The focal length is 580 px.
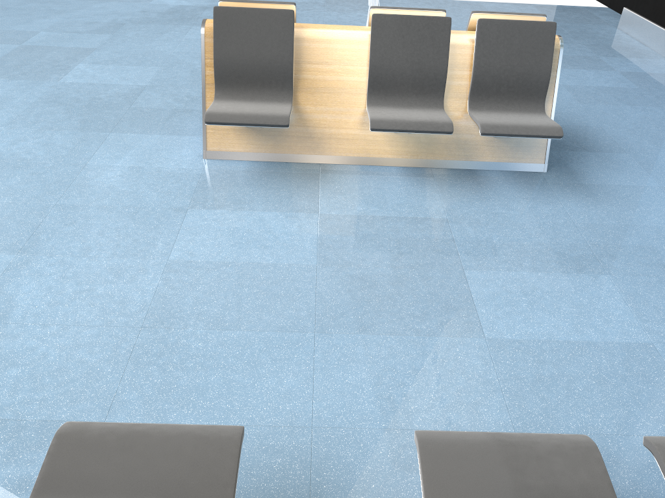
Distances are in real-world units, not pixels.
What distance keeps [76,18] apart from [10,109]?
2.76 metres

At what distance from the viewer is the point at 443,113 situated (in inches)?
141

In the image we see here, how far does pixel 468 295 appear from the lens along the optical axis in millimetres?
2730

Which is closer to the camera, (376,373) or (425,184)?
(376,373)

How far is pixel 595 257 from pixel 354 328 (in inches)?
56.3

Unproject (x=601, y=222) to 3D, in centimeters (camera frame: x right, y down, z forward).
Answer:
(156, -15, 334)

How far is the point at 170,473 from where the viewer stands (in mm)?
1450

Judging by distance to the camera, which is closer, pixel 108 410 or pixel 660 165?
pixel 108 410

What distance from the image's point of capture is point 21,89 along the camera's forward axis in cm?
464

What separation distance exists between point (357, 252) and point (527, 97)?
5.41ft

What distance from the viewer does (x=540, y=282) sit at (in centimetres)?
284

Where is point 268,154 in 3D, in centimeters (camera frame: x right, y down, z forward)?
(-42, -62, 378)

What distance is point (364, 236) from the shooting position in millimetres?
3107

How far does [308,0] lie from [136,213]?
5.66 meters

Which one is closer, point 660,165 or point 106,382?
point 106,382

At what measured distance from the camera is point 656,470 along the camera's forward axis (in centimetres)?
199

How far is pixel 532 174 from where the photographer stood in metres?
3.81

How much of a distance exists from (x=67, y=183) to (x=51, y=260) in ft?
2.62

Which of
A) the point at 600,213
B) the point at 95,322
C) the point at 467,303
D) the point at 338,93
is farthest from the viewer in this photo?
the point at 338,93

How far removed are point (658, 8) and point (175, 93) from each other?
6032mm

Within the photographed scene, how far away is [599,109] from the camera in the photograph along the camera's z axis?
4872 millimetres

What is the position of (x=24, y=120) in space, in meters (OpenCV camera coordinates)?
(-2.22, -0.93, 4.15)

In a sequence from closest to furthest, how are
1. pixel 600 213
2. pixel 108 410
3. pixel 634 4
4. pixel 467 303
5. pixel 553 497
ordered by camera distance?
pixel 553 497 → pixel 108 410 → pixel 467 303 → pixel 600 213 → pixel 634 4
